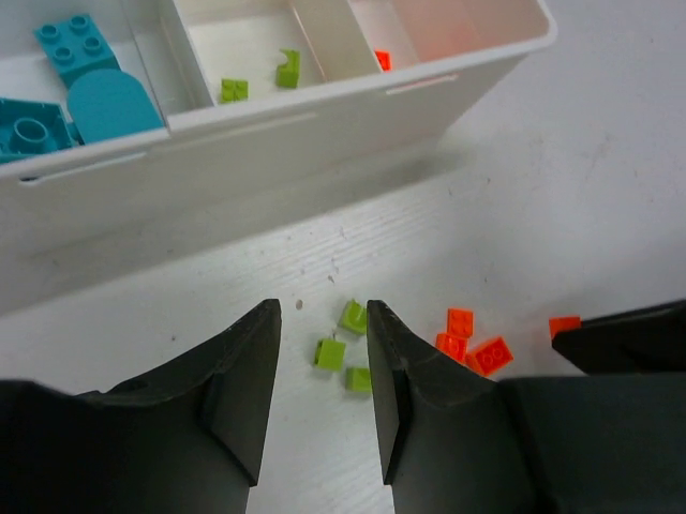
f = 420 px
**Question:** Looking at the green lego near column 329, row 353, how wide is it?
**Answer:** ~15 mm

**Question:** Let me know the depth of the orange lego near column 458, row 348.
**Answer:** ~251 mm

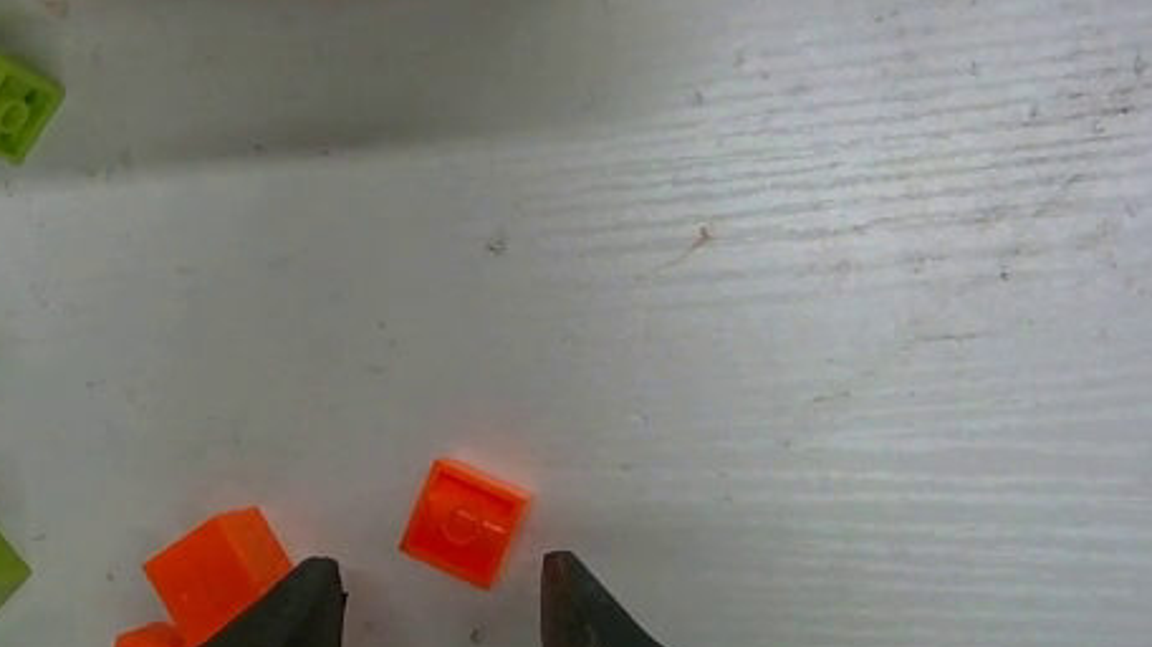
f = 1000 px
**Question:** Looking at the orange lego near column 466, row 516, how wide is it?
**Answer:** ~16 mm

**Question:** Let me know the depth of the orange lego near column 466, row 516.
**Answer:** ~155 mm

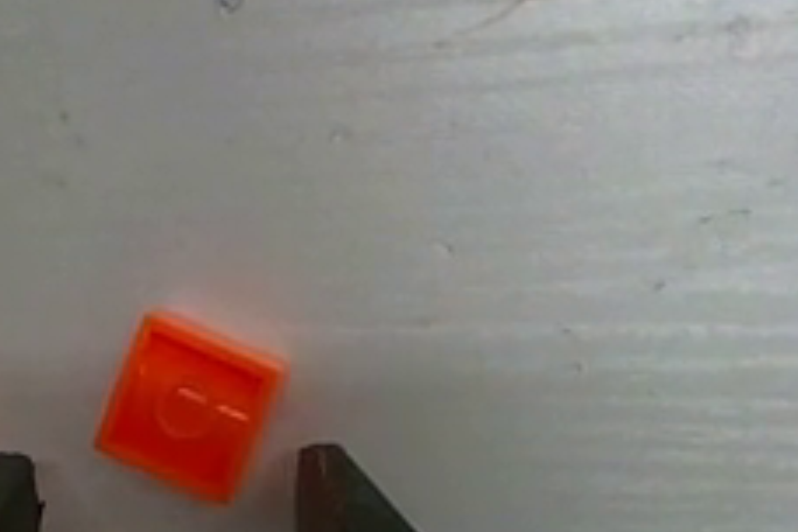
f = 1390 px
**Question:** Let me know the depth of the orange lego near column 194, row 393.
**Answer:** ~146 mm

